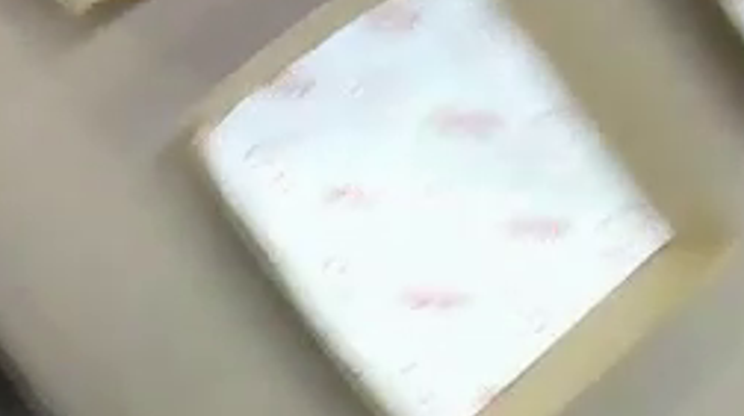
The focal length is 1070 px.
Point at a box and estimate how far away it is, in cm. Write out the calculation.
Pixel: (465, 184)
Opposite edges: (333, 3), (608, 369)
Span in the image = √((608 − 333)² + (369 − 3)²) = 458 px
Real span ≈ 15.5 cm
Distance from the camera = focal length × real span ÷ span in the image = 1070 × 15.5 ÷ 458 = 36.2 cm
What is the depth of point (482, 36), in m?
0.367
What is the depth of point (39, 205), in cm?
33.0
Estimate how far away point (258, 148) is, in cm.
34.3
